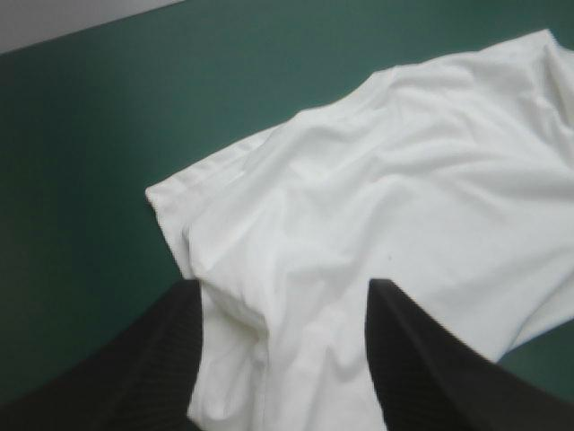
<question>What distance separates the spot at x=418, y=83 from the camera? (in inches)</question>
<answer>21.0 in.</answer>
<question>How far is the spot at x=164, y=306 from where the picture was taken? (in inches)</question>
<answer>3.9 in.</answer>
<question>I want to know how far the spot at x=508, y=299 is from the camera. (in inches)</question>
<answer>16.7 in.</answer>
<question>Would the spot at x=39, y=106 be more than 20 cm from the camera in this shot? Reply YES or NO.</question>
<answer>YES.</answer>
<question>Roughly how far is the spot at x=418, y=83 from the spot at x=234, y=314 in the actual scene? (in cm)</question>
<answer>34.5 cm.</answer>
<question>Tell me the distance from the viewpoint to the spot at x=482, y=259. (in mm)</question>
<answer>441 mm.</answer>
